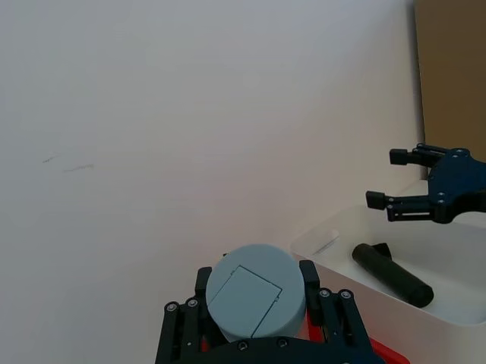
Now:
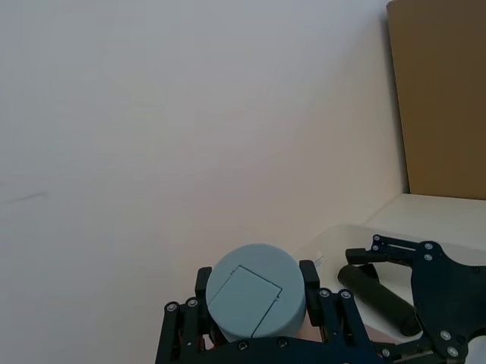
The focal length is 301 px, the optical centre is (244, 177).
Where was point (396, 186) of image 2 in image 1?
[414, 173]
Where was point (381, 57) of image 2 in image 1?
[405, 43]
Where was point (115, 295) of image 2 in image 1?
[149, 258]
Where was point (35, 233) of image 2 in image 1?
[83, 200]
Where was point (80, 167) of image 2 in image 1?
[121, 143]
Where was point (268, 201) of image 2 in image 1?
[288, 181]
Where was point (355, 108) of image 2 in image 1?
[376, 93]
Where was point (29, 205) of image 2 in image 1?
[78, 174]
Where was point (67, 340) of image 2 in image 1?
[109, 294]
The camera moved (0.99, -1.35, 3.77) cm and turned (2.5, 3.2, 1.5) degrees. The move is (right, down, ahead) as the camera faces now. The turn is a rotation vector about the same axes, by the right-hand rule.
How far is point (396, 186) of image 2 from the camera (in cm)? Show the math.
In image 1: (414, 173)
Lens distortion: small
Corrected for the turn = (414, 173) rotated by (-2.5, -3.2, -1.5) degrees = (393, 182)
Parallax in y = 182 - 186 = -4 px, too small to triangulate
Depth by eye ~ 86.1 cm
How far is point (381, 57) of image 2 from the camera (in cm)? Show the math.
In image 1: (405, 43)
Lens distortion: small
Corrected for the turn = (405, 43) rotated by (-2.5, -3.2, -1.5) degrees = (378, 58)
Parallax in x = 378 - 381 = -3 px, too small to triangulate
Depth by eye ~ 78.7 cm
